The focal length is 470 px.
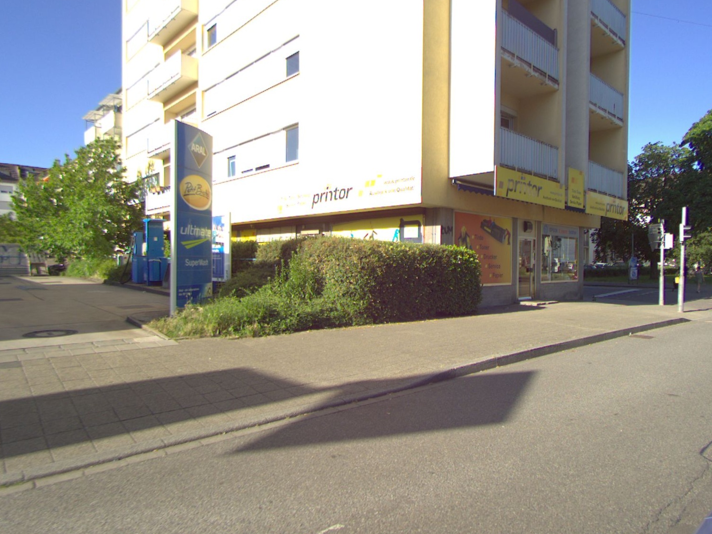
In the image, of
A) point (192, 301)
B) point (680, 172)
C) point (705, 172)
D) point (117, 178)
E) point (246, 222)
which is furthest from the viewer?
point (680, 172)

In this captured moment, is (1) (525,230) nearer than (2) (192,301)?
No

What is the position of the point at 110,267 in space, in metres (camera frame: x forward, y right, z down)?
(20.85, -10.84, 0.01)

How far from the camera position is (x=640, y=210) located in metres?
39.9

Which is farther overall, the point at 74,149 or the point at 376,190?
the point at 74,149

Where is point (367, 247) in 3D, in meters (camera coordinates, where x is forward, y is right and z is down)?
(10.18, 0.26, -0.40)

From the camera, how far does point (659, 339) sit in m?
9.57

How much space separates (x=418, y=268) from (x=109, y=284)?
44.7 ft

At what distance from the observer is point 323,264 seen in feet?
33.7

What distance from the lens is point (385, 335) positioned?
28.5ft

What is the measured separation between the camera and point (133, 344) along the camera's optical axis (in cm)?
732

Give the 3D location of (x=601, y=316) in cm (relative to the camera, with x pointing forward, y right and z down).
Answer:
(1228, 640, 123)

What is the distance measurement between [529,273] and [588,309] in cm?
368

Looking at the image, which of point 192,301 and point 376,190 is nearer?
point 192,301

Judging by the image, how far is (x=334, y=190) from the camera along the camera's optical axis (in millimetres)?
15123

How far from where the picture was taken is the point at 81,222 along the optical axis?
22.4m

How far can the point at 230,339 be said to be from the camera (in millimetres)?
7943

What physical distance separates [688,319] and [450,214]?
7.21 m

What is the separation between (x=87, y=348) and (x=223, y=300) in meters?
3.20

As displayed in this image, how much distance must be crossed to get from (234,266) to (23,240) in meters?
18.2

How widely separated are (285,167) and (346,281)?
843 centimetres

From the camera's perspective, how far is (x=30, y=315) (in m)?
9.95

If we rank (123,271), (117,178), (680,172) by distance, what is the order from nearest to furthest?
1. (123,271)
2. (117,178)
3. (680,172)
